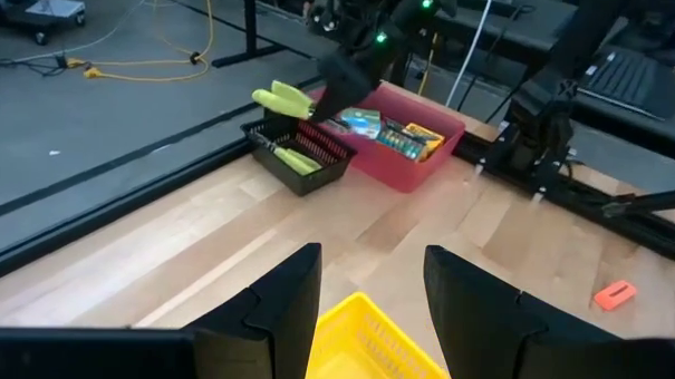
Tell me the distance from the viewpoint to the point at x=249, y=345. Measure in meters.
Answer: The point at x=249, y=345 is at a depth of 0.047 meters.
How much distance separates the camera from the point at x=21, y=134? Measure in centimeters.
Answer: From the lens, the point at x=21, y=134 is about 191.2 centimeters away.
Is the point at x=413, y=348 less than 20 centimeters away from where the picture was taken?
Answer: no
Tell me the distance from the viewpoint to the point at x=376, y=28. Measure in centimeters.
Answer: Measured from the camera, the point at x=376, y=28 is 40.1 centimeters away.
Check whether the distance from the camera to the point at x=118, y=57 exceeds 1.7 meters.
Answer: yes
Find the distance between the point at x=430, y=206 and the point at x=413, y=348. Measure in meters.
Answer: A string stretched from the point at x=430, y=206 to the point at x=413, y=348 would measure 0.277 meters.
